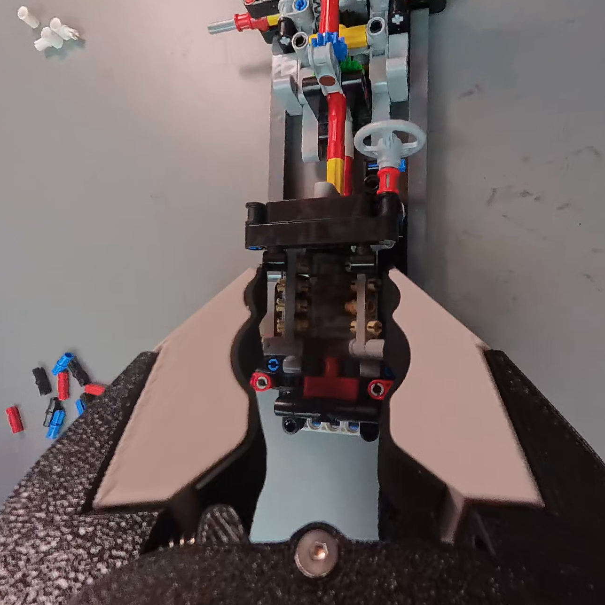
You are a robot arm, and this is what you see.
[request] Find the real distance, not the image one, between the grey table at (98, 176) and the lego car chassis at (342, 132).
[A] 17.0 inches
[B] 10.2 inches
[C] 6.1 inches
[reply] [C]
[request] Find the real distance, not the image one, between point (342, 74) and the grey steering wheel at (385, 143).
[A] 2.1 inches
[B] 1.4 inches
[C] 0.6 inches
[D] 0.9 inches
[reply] [B]
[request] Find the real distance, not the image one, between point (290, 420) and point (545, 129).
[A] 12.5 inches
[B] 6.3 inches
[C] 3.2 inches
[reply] [B]
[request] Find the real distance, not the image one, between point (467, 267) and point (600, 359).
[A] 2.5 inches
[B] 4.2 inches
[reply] [A]
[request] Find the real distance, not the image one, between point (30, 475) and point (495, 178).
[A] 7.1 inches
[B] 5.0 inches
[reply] [A]
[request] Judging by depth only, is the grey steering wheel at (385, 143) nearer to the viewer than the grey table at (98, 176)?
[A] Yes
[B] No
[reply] [A]
